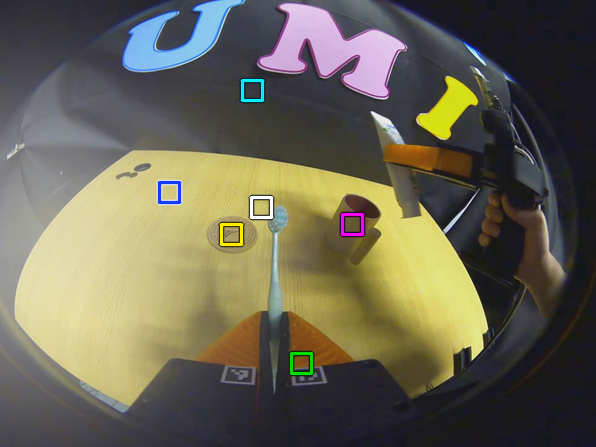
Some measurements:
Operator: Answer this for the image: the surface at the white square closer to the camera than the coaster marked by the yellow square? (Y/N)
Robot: N
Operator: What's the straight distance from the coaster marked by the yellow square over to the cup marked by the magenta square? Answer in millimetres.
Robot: I'd say 207 mm.
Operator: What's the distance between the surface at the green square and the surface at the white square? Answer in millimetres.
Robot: Close to 372 mm.
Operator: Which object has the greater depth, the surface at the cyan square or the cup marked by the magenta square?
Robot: It's the surface at the cyan square.
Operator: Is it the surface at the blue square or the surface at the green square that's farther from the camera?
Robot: It's the surface at the blue square.
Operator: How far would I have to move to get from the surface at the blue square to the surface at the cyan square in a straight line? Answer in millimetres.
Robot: 355 mm or so.
